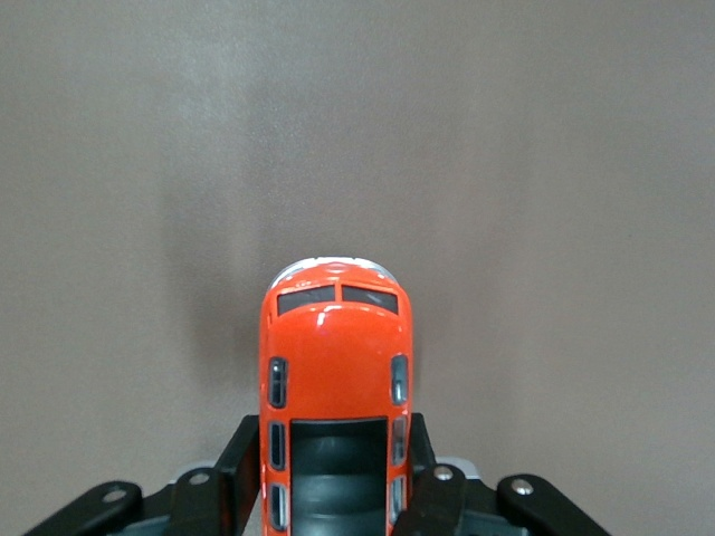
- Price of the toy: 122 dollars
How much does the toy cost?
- 122 dollars
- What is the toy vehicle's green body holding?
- The body is orange, not green.
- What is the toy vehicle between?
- The black gripper fingers.
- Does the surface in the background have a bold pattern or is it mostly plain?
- It is mostly plain, with a faint sheen and soft shadows.
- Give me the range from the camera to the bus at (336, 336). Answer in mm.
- Approximately 121 millimeters
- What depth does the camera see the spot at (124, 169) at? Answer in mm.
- Approximately 160 millimeters
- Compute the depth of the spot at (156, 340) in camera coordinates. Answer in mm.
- Approximately 165 millimeters
